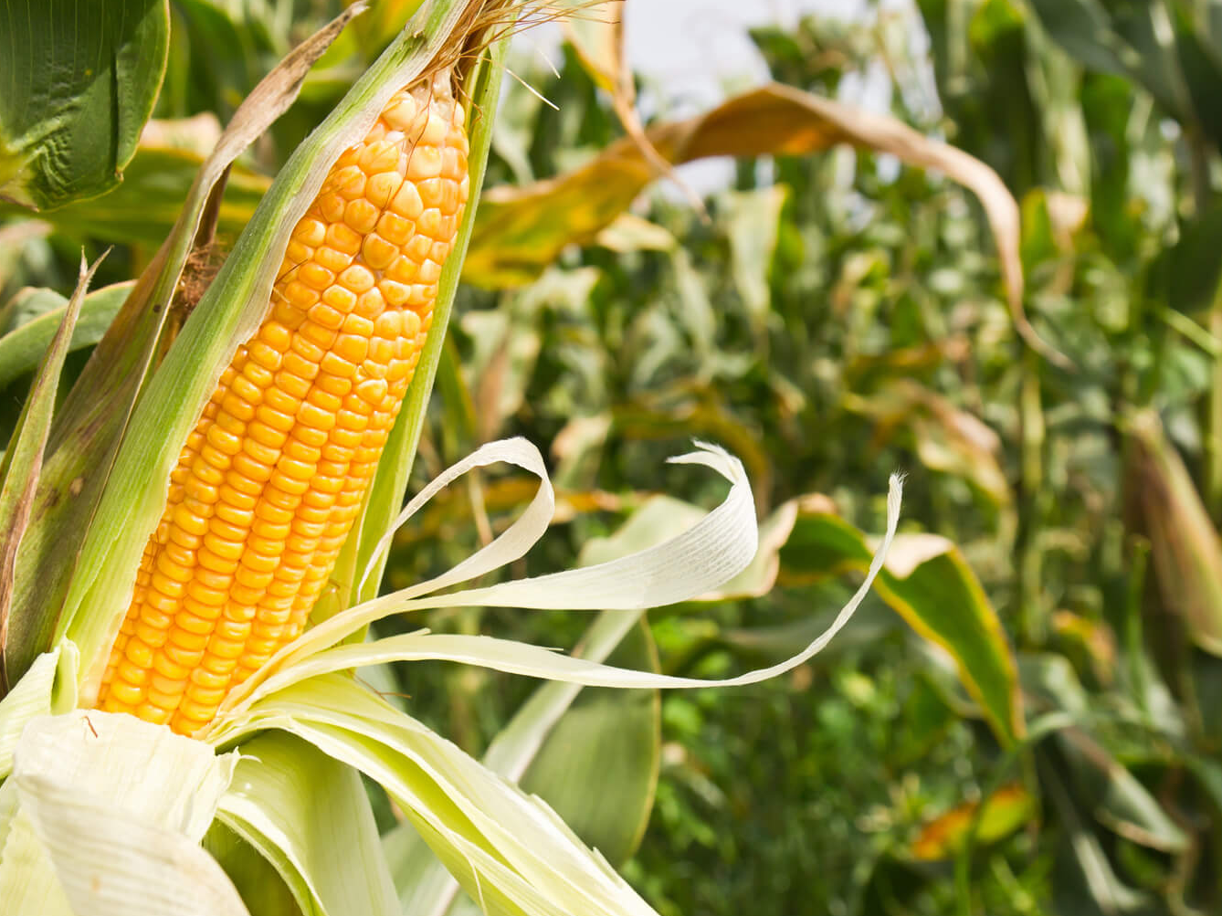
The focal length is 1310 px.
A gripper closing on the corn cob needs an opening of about 4.2 cm.
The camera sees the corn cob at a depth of 30.4 cm.
